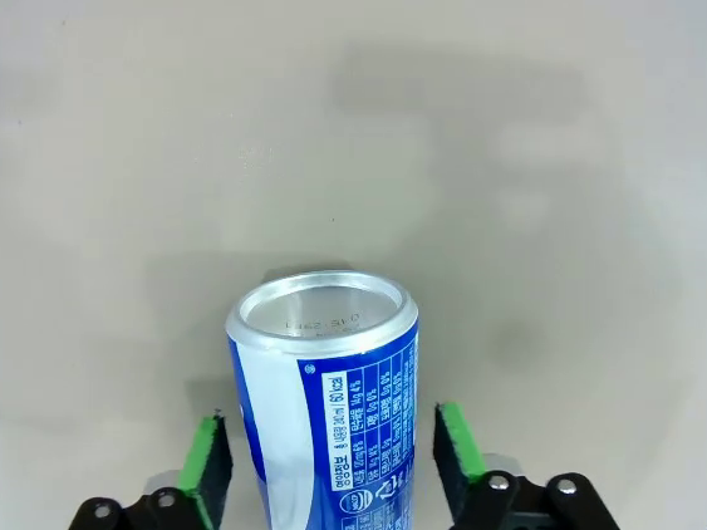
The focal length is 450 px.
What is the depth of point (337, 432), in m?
0.108
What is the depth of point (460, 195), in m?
0.137
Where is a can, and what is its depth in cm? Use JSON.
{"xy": [323, 342], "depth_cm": 10.2}
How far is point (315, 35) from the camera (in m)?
0.120
